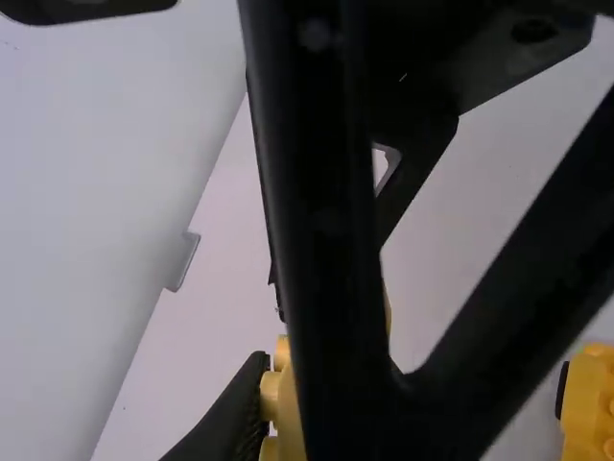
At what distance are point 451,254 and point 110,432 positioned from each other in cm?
37.5

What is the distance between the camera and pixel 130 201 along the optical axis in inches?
15.59

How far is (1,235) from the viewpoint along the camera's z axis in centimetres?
32.0

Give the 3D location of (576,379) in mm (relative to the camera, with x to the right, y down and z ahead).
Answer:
(111, 62, 157)

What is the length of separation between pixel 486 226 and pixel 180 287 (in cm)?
30.2

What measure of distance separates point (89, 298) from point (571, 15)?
1.418 ft

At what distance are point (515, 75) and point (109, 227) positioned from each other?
39.6cm

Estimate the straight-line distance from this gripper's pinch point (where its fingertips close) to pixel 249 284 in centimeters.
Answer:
24.6

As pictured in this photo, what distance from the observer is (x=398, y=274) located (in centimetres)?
25.4

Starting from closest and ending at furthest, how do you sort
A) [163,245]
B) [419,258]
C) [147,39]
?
[419,258]
[147,39]
[163,245]

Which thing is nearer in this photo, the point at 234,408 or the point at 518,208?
the point at 234,408

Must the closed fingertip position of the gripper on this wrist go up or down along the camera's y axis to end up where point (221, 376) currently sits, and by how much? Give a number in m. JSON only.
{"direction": "down", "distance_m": 0.086}

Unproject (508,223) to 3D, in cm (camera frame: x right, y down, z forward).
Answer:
(11.6, -0.7, 22.4)

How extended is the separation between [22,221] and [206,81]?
23.9 centimetres

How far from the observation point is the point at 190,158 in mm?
437

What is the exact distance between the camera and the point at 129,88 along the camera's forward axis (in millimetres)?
378

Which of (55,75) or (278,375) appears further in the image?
(55,75)

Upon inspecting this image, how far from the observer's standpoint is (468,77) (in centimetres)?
9.3

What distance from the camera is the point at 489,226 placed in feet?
0.755

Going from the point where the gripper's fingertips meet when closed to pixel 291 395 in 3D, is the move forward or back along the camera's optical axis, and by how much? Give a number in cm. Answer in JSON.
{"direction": "back", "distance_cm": 2.7}

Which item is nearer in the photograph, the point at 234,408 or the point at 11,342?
the point at 234,408

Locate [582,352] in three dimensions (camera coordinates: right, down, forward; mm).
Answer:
(120, 53, 166)

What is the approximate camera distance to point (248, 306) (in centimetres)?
32.5

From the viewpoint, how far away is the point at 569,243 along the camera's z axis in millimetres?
41

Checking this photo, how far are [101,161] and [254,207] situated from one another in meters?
0.160

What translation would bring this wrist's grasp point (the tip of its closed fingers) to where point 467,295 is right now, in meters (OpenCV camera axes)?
(0.091, 0.002, 0.128)

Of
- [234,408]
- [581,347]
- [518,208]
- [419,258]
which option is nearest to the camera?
[234,408]
